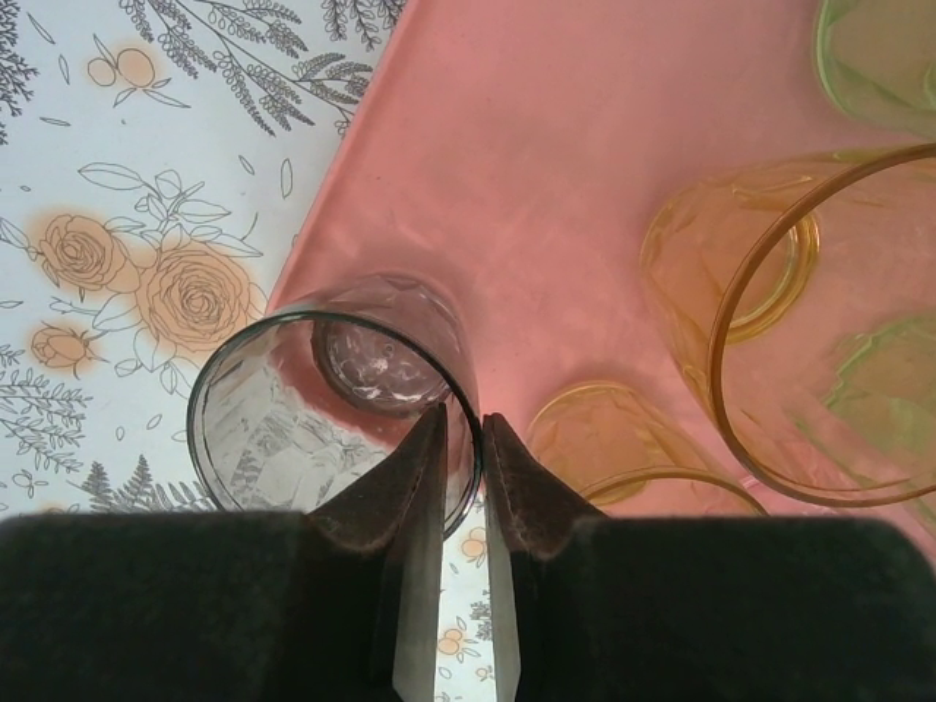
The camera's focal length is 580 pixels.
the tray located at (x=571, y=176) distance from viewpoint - 20 centimeters
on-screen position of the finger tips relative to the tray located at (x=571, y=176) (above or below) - below
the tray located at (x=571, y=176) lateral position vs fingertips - right by 4 centimeters
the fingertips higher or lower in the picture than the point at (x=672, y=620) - higher
